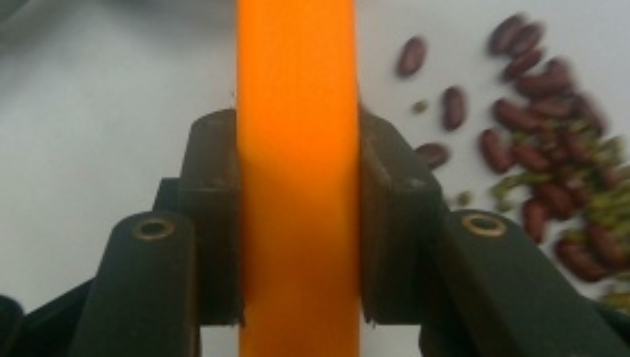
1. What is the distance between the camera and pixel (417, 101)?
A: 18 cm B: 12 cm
A
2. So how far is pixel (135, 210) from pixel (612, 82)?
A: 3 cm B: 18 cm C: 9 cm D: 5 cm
B
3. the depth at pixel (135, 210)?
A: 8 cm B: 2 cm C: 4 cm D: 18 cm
D
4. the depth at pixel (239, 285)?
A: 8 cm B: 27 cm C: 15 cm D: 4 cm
A
